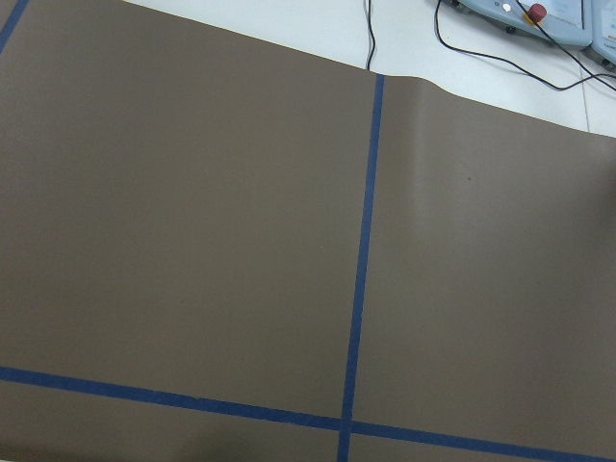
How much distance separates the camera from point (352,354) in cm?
Approximately 42.0 centimetres.
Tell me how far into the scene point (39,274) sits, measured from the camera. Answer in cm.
Approximately 38.1 centimetres.
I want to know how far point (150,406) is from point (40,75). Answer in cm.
Approximately 33.8 centimetres.
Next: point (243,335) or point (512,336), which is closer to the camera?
Point (243,335).
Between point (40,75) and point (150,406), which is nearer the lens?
Point (150,406).
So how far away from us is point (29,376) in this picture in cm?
Approximately 35.4 centimetres.
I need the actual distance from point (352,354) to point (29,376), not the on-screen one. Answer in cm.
Approximately 27.1 centimetres.
